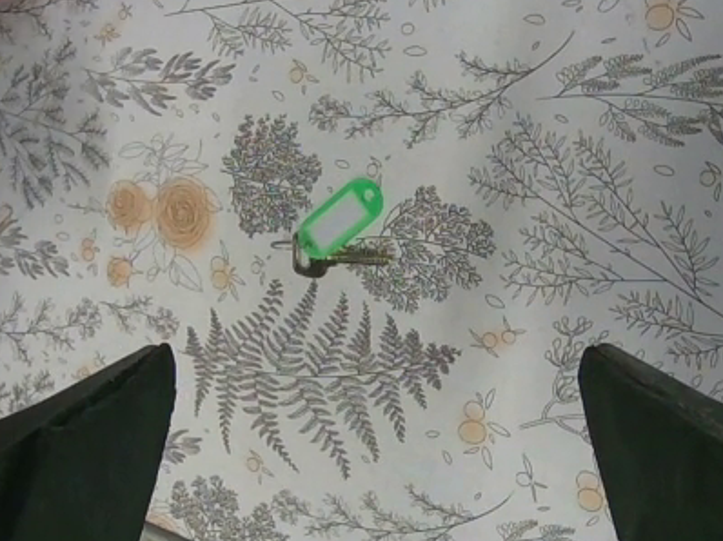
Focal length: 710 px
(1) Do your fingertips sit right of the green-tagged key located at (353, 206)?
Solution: yes
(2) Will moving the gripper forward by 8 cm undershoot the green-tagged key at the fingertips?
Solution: yes
